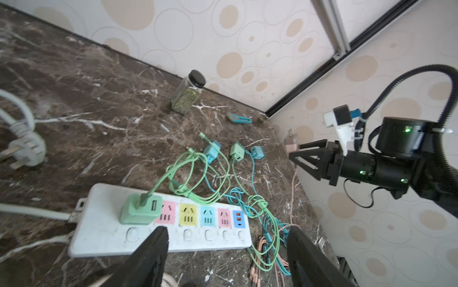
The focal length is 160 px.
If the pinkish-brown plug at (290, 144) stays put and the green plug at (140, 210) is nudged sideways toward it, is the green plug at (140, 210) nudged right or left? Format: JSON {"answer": "right"}
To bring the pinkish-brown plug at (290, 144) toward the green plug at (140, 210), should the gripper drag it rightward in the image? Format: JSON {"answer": "no"}
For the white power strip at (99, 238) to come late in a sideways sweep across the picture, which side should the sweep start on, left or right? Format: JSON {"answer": "right"}
